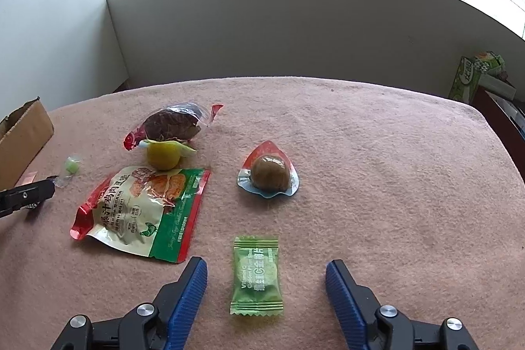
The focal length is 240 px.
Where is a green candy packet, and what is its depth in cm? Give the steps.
Pixel: (257, 295)
Endpoints: (234, 275), (278, 277)
Size in the image = √((278 − 234)² + (277 − 275)²) = 44 px
True size ≈ 2.2 cm
Distance = focal length × true size ÷ size in the image = 240 × 2.2 ÷ 44 = 12.0 cm
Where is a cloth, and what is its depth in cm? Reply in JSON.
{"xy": [410, 191], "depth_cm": 14.9}
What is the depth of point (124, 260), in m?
0.129
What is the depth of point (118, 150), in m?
0.199
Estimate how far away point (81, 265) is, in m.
0.126
